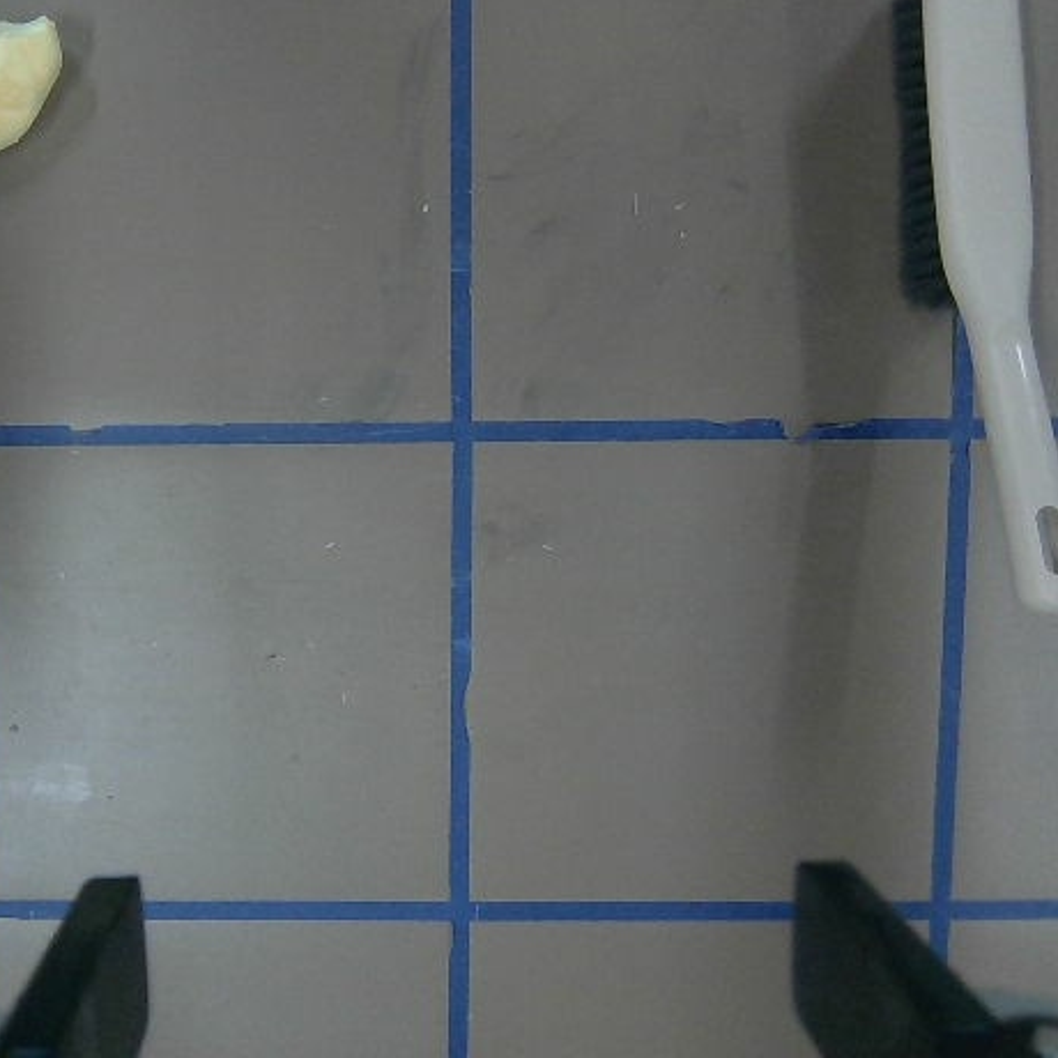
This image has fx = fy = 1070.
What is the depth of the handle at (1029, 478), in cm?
44.4
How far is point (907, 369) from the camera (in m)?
0.506
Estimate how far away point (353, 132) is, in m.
0.502
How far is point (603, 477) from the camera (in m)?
0.513
